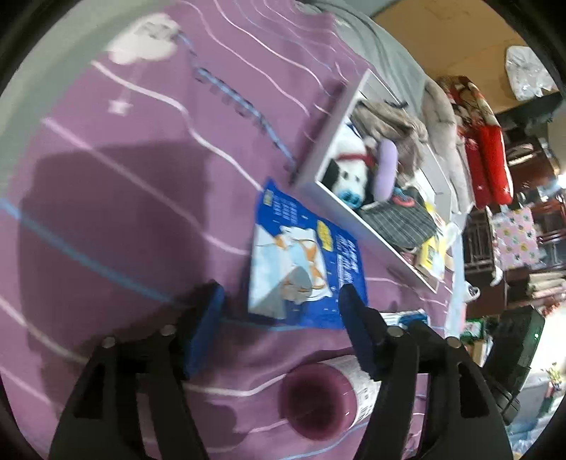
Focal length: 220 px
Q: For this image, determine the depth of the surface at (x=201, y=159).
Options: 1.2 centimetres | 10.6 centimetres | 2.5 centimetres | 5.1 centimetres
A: 10.6 centimetres
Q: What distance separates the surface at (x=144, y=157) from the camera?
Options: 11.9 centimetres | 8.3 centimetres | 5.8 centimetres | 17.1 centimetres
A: 8.3 centimetres
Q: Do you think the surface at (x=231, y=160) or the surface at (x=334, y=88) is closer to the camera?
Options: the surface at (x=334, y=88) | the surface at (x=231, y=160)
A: the surface at (x=231, y=160)
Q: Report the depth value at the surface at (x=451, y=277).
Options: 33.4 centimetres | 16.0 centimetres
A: 33.4 centimetres
